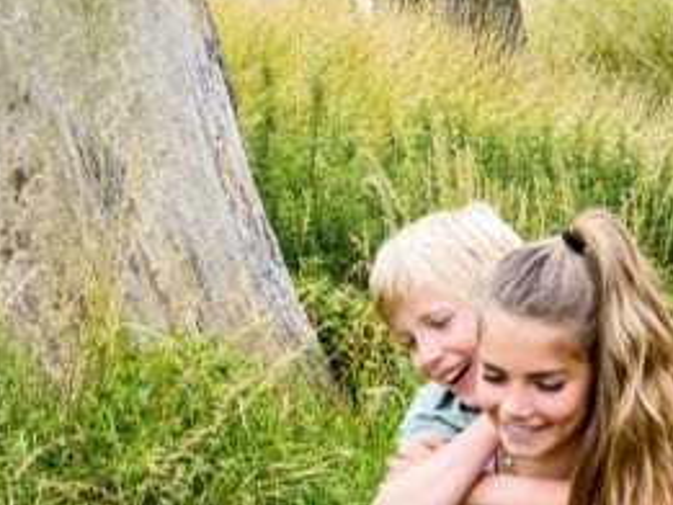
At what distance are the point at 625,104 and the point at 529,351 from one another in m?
8.46

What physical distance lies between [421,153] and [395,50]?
2.02 metres

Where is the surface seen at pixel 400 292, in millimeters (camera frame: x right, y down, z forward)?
(110, 67, 2423)

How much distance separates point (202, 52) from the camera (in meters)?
4.91

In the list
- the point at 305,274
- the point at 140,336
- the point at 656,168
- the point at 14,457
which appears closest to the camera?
the point at 14,457

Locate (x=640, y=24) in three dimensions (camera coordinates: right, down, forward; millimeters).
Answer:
(3702, -2804, 17263)

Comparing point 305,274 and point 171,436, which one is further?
point 305,274

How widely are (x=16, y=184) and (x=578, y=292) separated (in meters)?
2.73

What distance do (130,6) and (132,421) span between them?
1.33 metres

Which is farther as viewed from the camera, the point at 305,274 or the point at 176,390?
the point at 305,274

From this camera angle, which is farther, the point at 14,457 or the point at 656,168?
the point at 656,168

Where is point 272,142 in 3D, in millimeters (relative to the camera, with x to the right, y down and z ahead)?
(-261, -465, 6297)

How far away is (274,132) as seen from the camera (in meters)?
6.46

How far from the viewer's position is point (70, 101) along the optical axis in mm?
4462

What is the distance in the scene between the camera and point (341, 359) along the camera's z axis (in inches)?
205

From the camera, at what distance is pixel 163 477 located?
12.7ft

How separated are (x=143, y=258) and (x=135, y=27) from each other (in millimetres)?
710

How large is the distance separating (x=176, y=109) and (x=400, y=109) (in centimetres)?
338

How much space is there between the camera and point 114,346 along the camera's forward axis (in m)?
4.22

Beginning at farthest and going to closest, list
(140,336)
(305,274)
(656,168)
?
(656,168) → (305,274) → (140,336)

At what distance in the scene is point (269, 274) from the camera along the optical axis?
4865 millimetres

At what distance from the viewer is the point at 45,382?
4.11m

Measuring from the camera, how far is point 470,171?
6277 millimetres
